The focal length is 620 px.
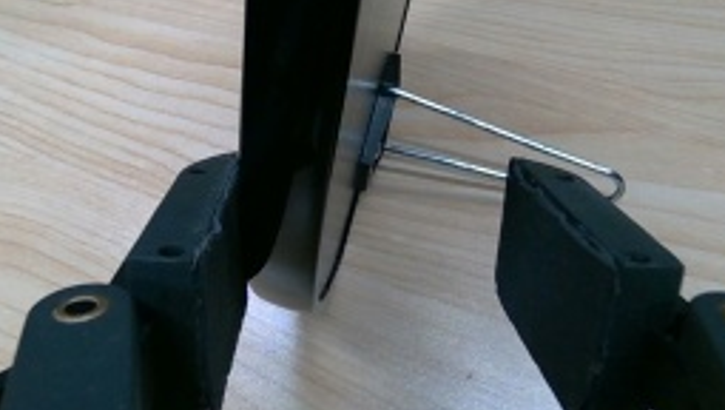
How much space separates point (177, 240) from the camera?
76mm

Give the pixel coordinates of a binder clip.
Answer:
[376, 121]

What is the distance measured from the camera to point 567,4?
254mm

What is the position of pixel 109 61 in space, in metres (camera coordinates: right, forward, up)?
(-0.103, 0.244, 0.059)

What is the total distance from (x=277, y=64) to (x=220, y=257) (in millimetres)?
26

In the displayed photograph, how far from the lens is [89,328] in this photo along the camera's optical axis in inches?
2.53

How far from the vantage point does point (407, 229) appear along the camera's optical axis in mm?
181

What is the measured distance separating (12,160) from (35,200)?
25 mm

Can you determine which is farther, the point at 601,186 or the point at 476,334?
the point at 601,186

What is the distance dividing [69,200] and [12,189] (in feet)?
0.074

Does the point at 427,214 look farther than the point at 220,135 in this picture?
No

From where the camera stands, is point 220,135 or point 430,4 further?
point 430,4

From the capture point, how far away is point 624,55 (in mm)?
230

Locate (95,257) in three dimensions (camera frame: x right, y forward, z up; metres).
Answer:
(-0.079, 0.179, -0.016)

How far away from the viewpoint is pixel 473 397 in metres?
0.148

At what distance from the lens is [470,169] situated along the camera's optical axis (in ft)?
0.638

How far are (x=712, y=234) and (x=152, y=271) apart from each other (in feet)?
0.524

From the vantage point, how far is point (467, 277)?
170 millimetres
